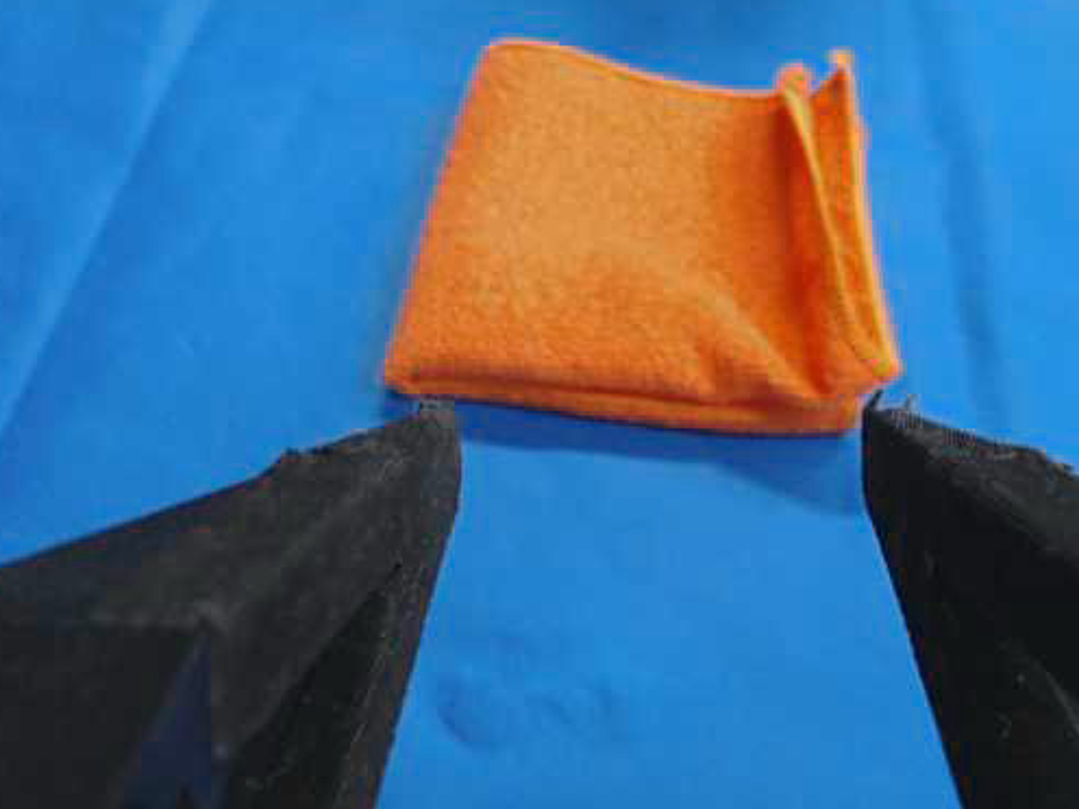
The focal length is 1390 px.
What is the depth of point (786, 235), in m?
0.43
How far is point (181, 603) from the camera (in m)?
0.10
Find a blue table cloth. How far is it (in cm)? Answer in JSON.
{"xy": [201, 72], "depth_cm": 50.0}
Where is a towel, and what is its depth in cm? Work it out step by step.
Position in the image: (651, 246)
Opposite edges: (425, 228), (873, 244)
Size in the image = sqrt((873 - 425)^2 + (244 - 228)^2) = 448 px
True size: about 13.6 cm
Depth = focal length * true size / size in the image = 1390 * 13.6 / 448 = 42.2 cm
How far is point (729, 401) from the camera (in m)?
0.40
